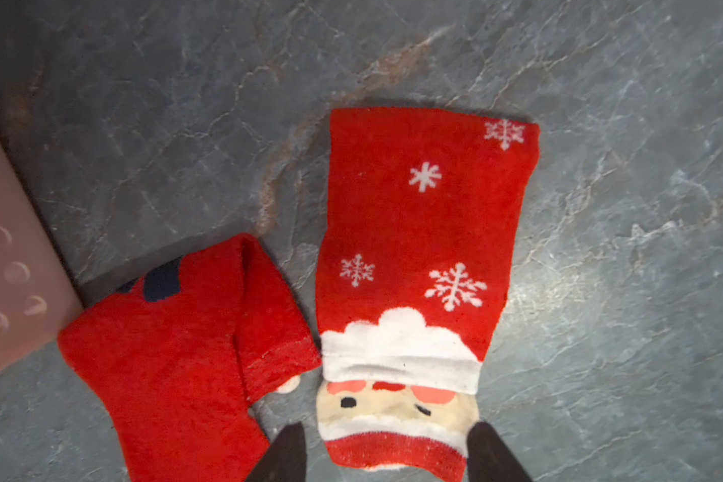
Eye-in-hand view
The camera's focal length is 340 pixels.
Question: Do you know how far the fingertips are from the red sock at (198, 338), in m? Reply in plain English.
Answer: 0.100 m, roughly.

Question: Side of the snowflake sock at (430, 172) with respect to the end effector: left or right? Reply in plain English.
Answer: right

Question: Find the gripper-frame vertical offset from the pointing axis to the snowflake sock at (430, 172). [m] Reply in plain English.
Answer: 0.054 m up in the tool frame.

Question: How far does the arm still need to advance before the fingertips are even with the snowflake sock at (430, 172), in m? Reply in plain English.
Answer: 0.070 m along the approach axis.

